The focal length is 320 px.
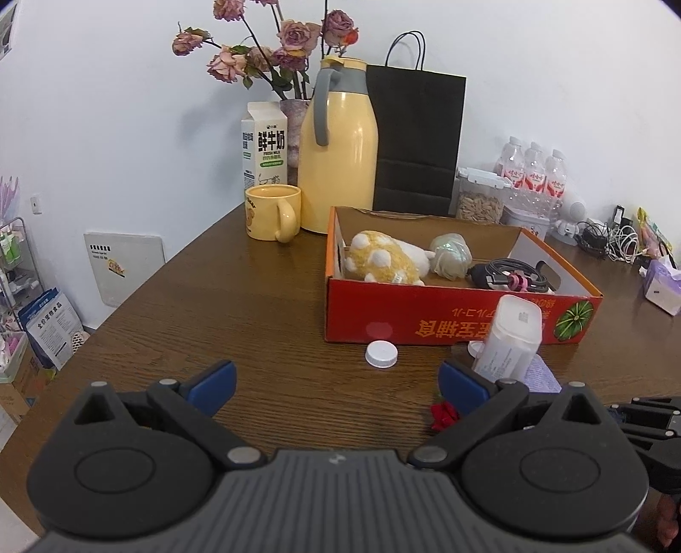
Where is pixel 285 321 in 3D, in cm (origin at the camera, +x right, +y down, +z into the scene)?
(-5.6, 4.0, 33.6)

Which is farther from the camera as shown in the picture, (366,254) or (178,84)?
(178,84)

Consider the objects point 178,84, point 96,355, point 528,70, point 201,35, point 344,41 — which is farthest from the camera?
point 178,84

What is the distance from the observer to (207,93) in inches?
26.35

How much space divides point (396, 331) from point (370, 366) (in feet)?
0.136

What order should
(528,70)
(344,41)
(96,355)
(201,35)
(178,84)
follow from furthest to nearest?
1. (178,84)
2. (528,70)
3. (201,35)
4. (344,41)
5. (96,355)

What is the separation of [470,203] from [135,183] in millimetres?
943

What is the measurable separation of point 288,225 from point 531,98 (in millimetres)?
662

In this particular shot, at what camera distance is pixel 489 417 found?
7.3 cm

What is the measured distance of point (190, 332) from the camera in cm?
30.5

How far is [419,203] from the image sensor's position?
0.637 metres

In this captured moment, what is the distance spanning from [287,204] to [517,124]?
1.944ft

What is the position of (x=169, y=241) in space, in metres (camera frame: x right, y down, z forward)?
(-0.535, -0.135, 0.901)

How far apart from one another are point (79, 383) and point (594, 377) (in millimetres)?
544

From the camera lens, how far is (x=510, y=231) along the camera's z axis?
1.552ft

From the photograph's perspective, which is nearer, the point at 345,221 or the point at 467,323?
the point at 467,323

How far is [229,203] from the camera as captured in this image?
817 mm

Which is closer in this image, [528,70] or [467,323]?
[467,323]

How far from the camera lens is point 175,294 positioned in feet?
1.193

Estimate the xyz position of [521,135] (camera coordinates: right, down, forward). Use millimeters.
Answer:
(448, -364, 620)

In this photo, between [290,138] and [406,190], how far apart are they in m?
0.259

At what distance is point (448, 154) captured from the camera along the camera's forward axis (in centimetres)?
57.8

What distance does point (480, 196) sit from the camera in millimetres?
594
